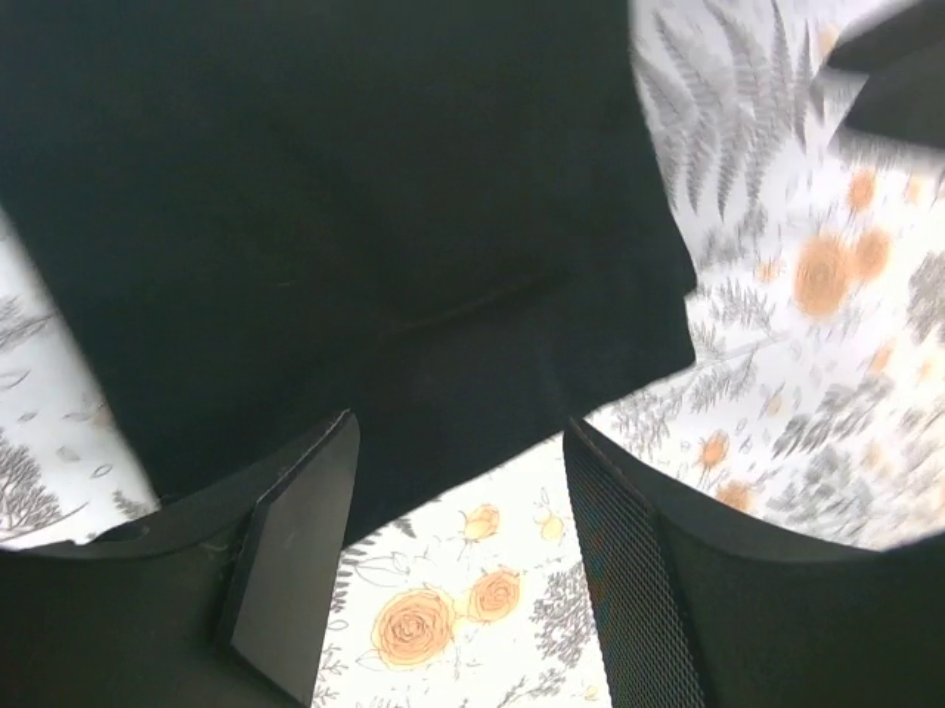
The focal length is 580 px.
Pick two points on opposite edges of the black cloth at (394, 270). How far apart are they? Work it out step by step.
True size ≈ 27.6 cm
Edge pixels: (39, 270), (691, 270)
Apparent size = 691 - 39 = 652 px
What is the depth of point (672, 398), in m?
0.30
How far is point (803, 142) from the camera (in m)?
0.31
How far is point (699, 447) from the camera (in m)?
0.31
